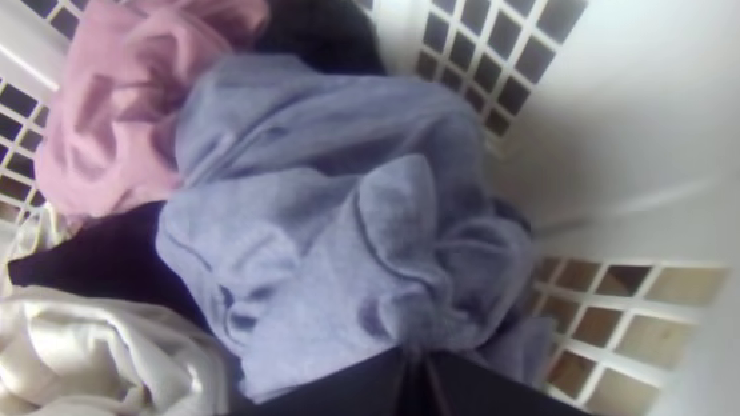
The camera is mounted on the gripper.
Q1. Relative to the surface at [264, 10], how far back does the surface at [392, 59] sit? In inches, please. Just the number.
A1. 2.0

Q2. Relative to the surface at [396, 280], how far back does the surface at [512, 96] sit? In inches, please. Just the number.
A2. 5.5

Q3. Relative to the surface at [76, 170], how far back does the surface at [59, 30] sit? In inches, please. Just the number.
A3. 1.5

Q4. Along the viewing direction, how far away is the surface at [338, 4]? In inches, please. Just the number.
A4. 11.2

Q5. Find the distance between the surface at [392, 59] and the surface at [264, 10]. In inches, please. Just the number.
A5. 3.8

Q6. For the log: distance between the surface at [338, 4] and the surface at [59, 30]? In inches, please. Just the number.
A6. 7.8

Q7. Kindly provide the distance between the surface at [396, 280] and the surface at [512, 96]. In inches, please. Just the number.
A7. 7.0

